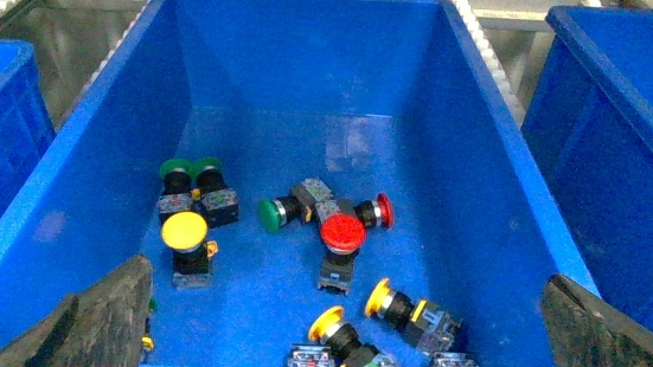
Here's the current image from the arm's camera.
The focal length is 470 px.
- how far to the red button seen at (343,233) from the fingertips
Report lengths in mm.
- The straight-line distance between the gripper tips and the red button seen at (343,233) is 337 millimeters.
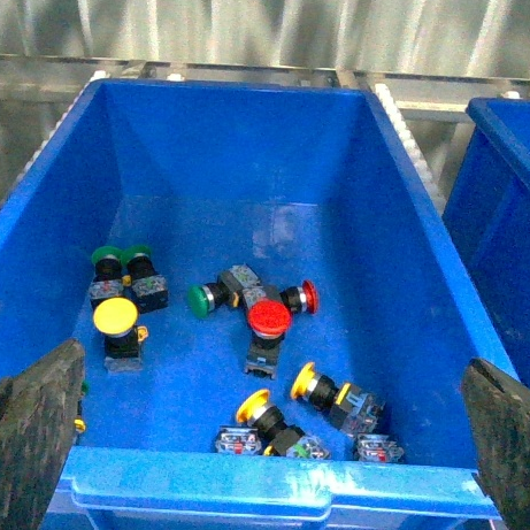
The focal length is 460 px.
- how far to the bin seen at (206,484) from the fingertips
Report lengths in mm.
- The straight-line distance between the gripper tips and the bin seen at (206,484) is 140 millimeters.
